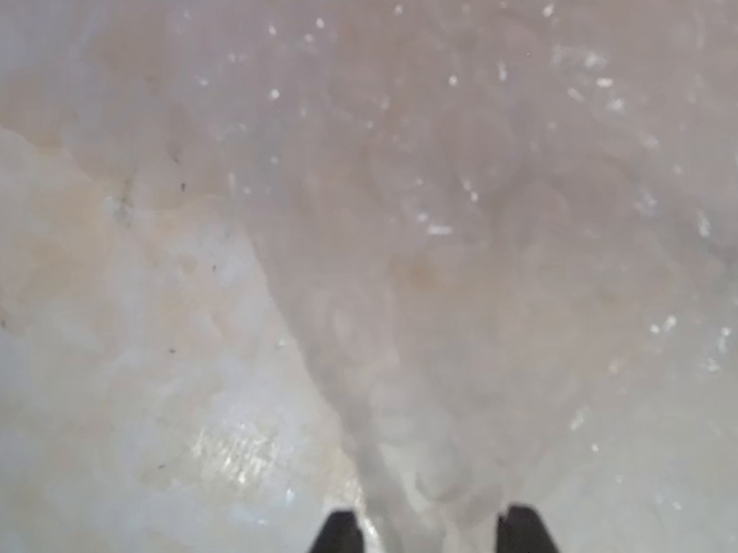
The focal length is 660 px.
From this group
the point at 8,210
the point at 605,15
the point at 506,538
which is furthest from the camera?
the point at 8,210

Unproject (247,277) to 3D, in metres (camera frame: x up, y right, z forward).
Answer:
(0.001, -0.031, 0.175)

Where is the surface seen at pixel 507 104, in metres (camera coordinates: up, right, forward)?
(0.041, 0.036, 0.161)

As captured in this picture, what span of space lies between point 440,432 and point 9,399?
114 mm

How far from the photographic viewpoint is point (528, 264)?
0.549ft

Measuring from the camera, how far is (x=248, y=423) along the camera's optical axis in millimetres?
182

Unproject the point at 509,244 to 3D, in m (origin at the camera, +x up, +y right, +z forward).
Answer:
(0.008, 0.037, 0.167)

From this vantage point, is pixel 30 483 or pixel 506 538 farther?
pixel 30 483

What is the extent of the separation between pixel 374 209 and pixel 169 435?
7.8 centimetres

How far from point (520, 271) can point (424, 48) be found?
59mm

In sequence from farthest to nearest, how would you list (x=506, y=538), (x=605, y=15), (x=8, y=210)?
(x=8, y=210)
(x=605, y=15)
(x=506, y=538)

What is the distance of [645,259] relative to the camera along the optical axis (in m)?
0.164

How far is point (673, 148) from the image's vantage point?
15.9 centimetres

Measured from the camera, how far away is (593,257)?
16.5cm

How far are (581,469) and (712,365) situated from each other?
0.042 m

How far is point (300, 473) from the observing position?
0.183 metres

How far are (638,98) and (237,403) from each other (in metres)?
0.127

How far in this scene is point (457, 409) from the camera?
0.576 feet

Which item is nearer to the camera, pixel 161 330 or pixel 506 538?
pixel 506 538

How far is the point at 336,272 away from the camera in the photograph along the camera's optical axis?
17.3cm

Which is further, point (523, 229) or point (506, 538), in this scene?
point (523, 229)

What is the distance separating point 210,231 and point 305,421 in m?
0.052

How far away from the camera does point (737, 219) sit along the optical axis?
6.30 inches
